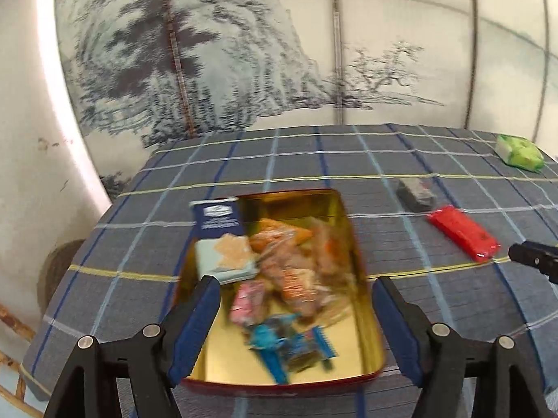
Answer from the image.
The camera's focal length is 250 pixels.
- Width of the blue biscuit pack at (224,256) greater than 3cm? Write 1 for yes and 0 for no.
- 1
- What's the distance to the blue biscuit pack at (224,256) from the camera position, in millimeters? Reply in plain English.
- Measured from the camera, the blue biscuit pack at (224,256) is 240mm away.
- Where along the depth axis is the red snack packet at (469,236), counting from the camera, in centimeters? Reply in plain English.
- The depth of the red snack packet at (469,236) is 28.3cm.
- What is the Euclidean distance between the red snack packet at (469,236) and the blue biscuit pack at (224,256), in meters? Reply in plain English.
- The segment joining the red snack packet at (469,236) and the blue biscuit pack at (224,256) has a length of 0.309m.
